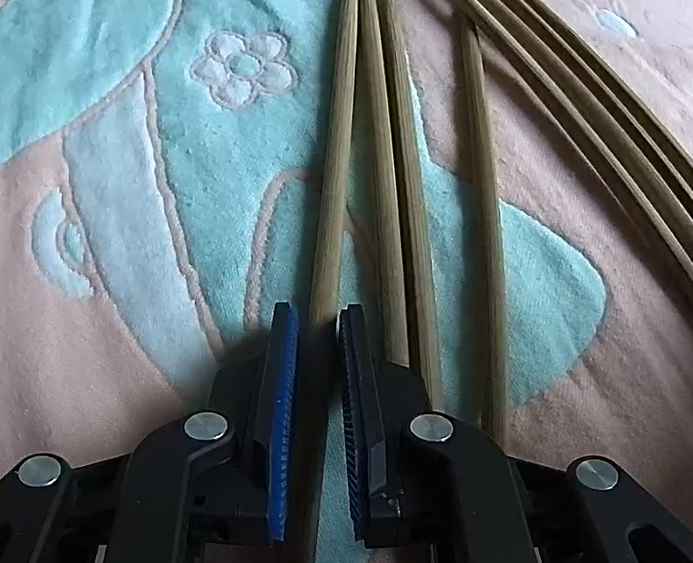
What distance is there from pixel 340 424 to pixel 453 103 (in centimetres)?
11.2

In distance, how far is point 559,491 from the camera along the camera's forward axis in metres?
0.071

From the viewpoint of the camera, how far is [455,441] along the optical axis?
0.256 ft

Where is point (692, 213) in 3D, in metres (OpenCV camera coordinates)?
(0.118, -0.018, 0.155)

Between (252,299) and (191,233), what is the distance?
2.6 centimetres

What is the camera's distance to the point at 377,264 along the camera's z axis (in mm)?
144

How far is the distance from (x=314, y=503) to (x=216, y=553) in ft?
0.081

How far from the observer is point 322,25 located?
0.187 meters

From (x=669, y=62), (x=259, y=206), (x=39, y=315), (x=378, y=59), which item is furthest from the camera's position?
(x=669, y=62)

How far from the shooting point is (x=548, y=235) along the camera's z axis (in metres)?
0.152

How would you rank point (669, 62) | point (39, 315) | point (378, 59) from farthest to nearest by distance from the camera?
point (669, 62) > point (378, 59) > point (39, 315)

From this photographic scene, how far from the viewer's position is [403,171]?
0.156 m

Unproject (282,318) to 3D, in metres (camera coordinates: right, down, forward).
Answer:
(-0.014, 0.008, 0.117)

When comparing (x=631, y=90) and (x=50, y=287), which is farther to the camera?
(x=631, y=90)

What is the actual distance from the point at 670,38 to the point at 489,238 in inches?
6.68

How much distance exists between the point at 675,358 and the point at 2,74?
0.248m

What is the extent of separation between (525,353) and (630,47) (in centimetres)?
15.8

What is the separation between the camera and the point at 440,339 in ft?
0.444

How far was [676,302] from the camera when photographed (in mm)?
144

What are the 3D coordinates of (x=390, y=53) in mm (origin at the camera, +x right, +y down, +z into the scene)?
(16, -80, 179)

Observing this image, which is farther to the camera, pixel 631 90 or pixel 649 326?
pixel 631 90

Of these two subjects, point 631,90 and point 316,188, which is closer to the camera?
point 316,188

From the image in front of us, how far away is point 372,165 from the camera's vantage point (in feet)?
0.520
